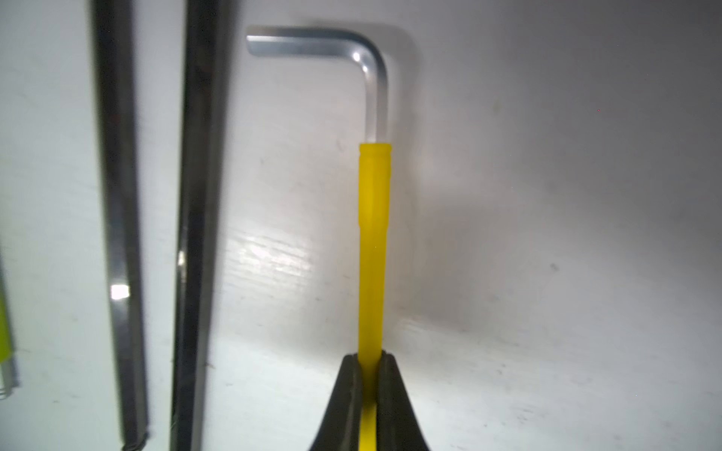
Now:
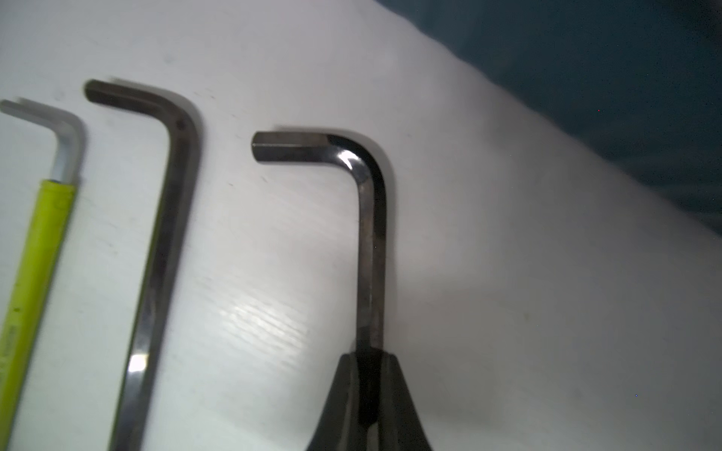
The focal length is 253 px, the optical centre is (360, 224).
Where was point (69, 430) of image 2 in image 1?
[77, 285]
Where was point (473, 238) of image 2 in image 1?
[444, 26]
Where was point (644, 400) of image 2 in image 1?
[631, 190]
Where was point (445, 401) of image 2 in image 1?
[424, 217]
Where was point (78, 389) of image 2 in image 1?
[71, 248]
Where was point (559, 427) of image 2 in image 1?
[541, 228]
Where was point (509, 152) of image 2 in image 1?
out of view
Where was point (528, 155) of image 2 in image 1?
out of view
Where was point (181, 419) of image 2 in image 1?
[174, 264]
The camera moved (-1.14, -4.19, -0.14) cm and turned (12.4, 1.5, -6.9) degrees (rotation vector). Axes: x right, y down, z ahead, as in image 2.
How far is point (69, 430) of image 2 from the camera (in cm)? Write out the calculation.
In image 1: (77, 285)
Lens distortion: small, but non-square pixels can throw off triangulation
Depth by eye ≈ 9.5 cm
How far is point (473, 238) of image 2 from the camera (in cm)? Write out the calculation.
In image 1: (444, 26)
Lens distortion: small, but non-square pixels can throw off triangulation
Depth by eye ≈ 9.4 cm
